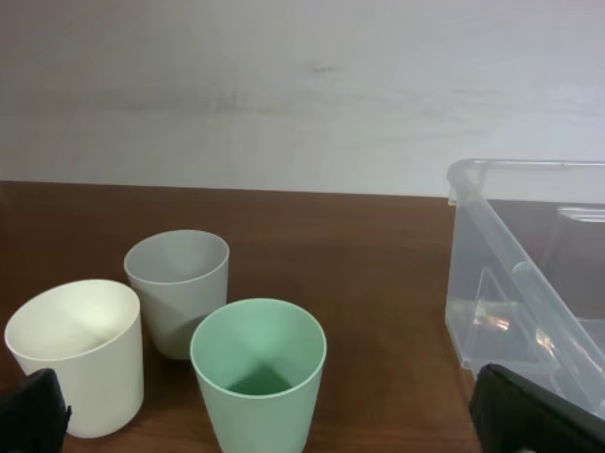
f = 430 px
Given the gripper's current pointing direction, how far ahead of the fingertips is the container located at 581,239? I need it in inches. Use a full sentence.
Counting only the direction the gripper points, the container located at 581,239 is ahead of the jaw tips by 9.5 in.
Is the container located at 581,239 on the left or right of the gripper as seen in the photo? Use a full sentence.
To grasp the container located at 581,239, the jaws have to slide right.
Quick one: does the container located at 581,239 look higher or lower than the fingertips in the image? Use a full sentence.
In the image, the container located at 581,239 appears higher than the fingertips.
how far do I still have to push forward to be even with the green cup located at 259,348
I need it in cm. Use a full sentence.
The axial distance from the jaws to the green cup located at 259,348 is 15.5 cm.
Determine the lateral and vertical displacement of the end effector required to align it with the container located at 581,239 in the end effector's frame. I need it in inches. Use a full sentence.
To line the gripper up with the container located at 581,239 in its own frame, it should move 9.9 in right and 3.2 in down.
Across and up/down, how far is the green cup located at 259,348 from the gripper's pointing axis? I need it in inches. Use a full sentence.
To line the gripper up with the green cup located at 259,348 in its own frame, it should move 0.3 in left and 4.7 in down.
